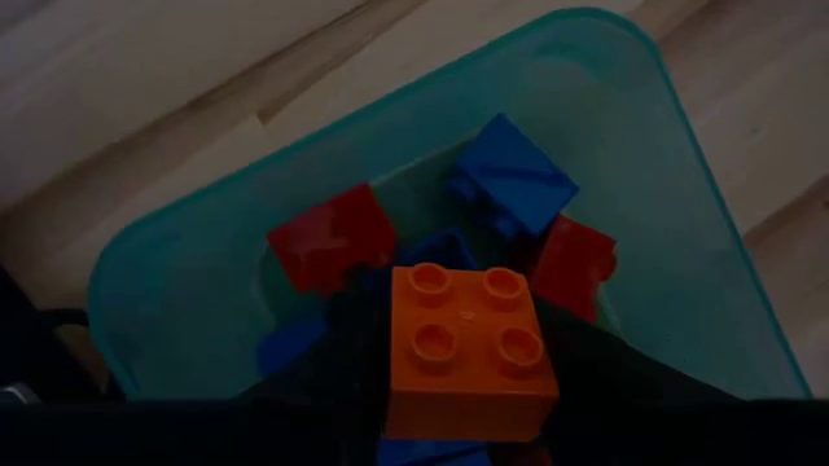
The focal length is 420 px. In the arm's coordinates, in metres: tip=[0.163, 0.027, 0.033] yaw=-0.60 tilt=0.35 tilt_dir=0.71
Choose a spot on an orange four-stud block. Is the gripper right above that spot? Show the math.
Orange four-stud block: pixel (469, 339)
Spot straight below the gripper: (456, 309)
Error right in the picture: about -0.002 m
Error up in the picture: about 0.000 m
Picture right, in the arm's axes = (cos(yaw), sin(yaw)) = (cos(-0.60), sin(-0.60)) = (0.825, -0.565)
Picture up, in the arm's axes = (-sin(yaw), cos(yaw)) = (0.565, 0.825)
Move = error right * picture right + error up * picture up = -0.002 * (0.825, -0.565) + 0.000 * (0.565, 0.825) = (-0.002, 0.001) m
Target = tip + move = (0.163, 0.027) + (-0.002, 0.001) = (0.161, 0.028) m
Distance to move = sqrt((-0.002)^2 + 0.001^2) = 0.002 m
Lined up (within 0.02 m)? 0.002 < 0.02, so yes
